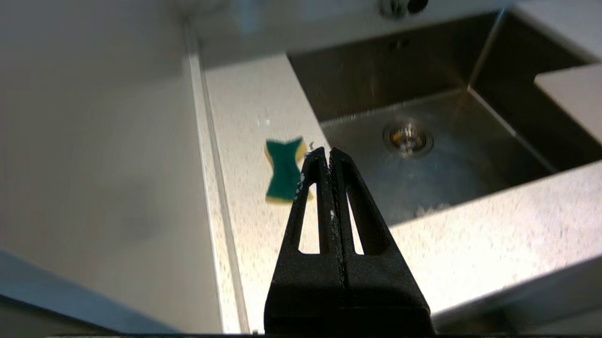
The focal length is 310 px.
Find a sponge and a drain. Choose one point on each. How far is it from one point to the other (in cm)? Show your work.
Sponge: at (283, 153), depth ≈ 39.1 cm
Drain: at (406, 137), depth ≈ 71.1 cm
Difference across the image ≈ 27.2 cm
Depth difference = 71.1 − 39.1 = 32.0 cm
Straight-line distance = √(difference across the image² + depth difference²) = √(27.2² + 32.0²) = 42.0 cm
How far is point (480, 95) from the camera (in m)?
0.762
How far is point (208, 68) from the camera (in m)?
0.509
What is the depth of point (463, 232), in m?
0.335
